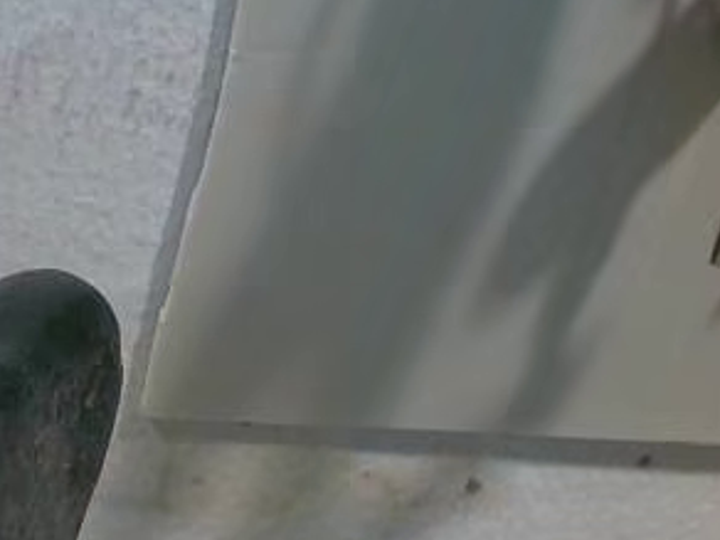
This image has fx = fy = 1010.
Prompt: Check: the spot at pixel (380, 371) nearer than 600 millimeters to camera? (yes/no)
Response: Yes

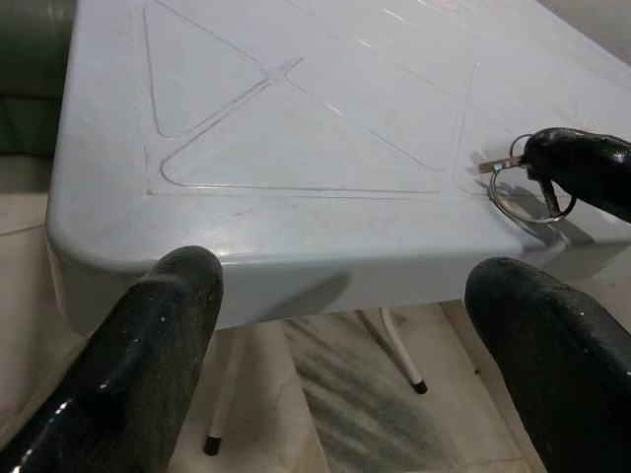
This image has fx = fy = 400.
Prompt: Check: the spot at pixel (371, 375) nearer than 570 millimeters to camera? (yes/no)
Response: No

